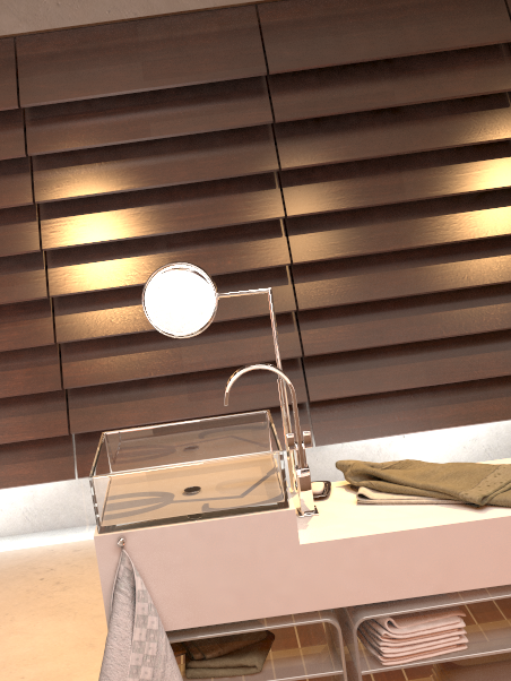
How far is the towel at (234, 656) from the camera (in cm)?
227.5
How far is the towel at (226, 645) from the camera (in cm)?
231.8
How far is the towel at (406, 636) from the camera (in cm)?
224.3
